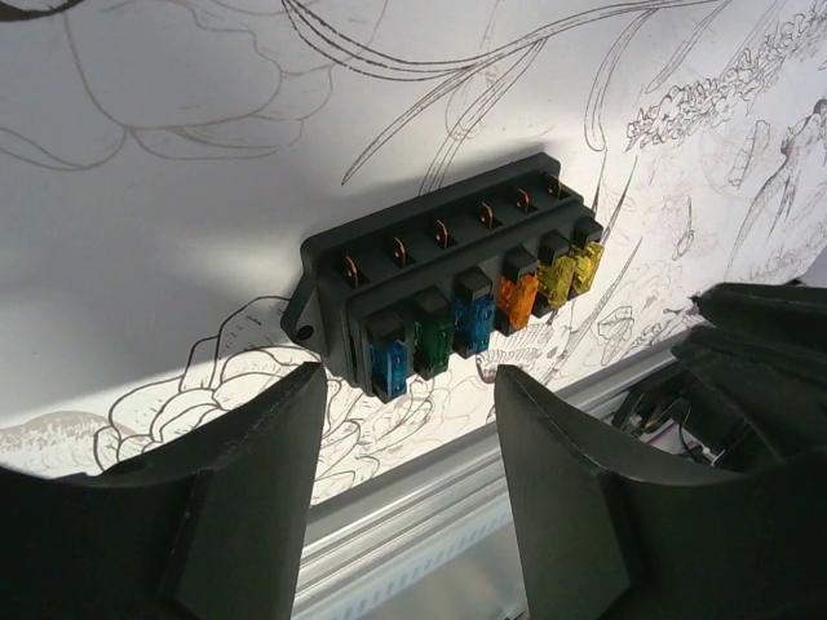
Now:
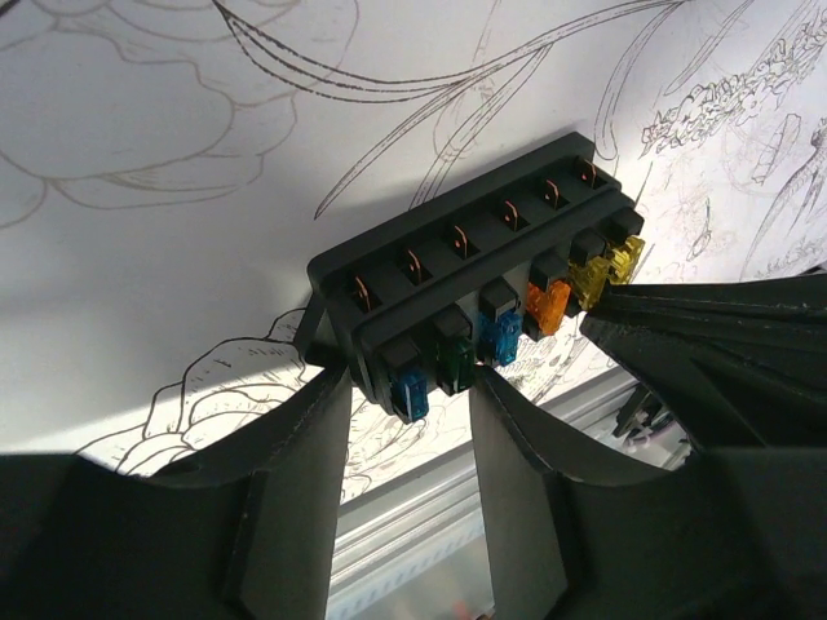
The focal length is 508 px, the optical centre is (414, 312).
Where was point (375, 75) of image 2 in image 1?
[398, 55]
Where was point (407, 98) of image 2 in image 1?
[424, 78]
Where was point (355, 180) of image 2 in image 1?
[379, 150]
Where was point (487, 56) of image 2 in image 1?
[492, 45]
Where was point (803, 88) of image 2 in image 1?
[769, 96]
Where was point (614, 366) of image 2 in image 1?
[608, 365]
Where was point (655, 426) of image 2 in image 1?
[649, 430]
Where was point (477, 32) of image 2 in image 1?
[484, 23]
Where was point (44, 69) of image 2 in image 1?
[137, 29]
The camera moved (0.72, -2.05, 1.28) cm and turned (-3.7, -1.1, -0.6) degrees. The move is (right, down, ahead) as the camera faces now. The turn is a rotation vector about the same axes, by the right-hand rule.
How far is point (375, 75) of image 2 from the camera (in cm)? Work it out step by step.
Same point in image 1: (398, 55)
Lens distortion: small
Without the rotation = (398, 55) rotated by (3.7, 1.1, 0.6) degrees = (410, 12)
Shift in y = 12 - 75 = -63 px
Pixels from centre = 12 - 312 = -300 px
Depth = (focal length * move down - pixels from centre * move ahead) / shift = (508 * (-2.05) - (-300) * 1.28) / (-63) = (-1041.4 - (-384)) / (-63) = -657.4 / (-63) = 10.4 cm
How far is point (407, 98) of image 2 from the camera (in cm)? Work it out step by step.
Same point in image 1: (424, 78)
Lens distortion: small
Without the rotation = (424, 78) rotated by (3.7, 1.1, 0.6) degrees = (437, 37)
Shift in y = 37 - 98 = -61 px
Pixels from centre = 37 - 312 = -275 px
Depth = (focal length * move down - pixels from centre * move ahead) / shift = (508 * (-2.05) - (-275) * 1.28) / (-61) = (-1041.4 - (-352)) / (-61) = -689.4 / (-61) = 11.3 cm
